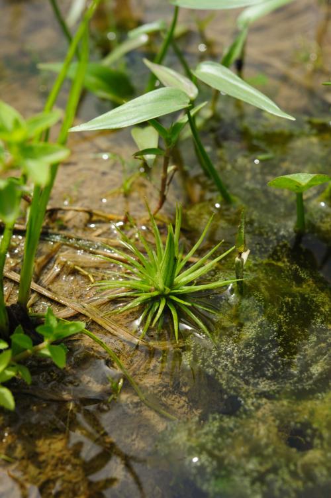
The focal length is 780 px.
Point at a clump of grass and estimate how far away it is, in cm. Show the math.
Location: (165, 278)
Opposite edges: (106, 258), (235, 280)
Apparent size = sqrt((235 - 106)**2 + (280 - 258)**2) = 131 px
Real size ~ 5.2 cm
Depth = focal length * real size / apparent size = 780 * 5.2 / 131 = 31.0 cm
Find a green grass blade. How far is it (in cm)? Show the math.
Location: (203, 286)
Opposite edges: (172, 292), (237, 280)
Apparent size = sqrt((237 - 172)**2 + (292 - 280)**2) = 66 px
Real size ~ 2.6 cm
Depth = focal length * real size / apparent size = 780 * 2.6 / 66 = 30.7 cm
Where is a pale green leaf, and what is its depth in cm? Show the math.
Location: (139, 111)
Opposite edges: (70, 130), (185, 95)
Apparent size = sqrt((185 - 70)**2 + (130 - 95)**2) = 120 px
Real size ~ 4.8 cm
Depth = focal length * real size / apparent size = 780 * 4.8 / 120 = 31.2 cm
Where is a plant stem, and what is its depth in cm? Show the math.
Location: (63, 135)
Opposite edges: (20, 302), (94, 0)
Apparent size = sqrt((94 - 20)**2 + (302 - 0)**2) = 311 px
Real size ~ 11.2 cm
Depth = focal length * real size / apparent size = 780 * 11.2 / 311 = 28.1 cm
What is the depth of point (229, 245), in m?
0.354
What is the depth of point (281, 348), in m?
0.306
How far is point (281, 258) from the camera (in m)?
0.346
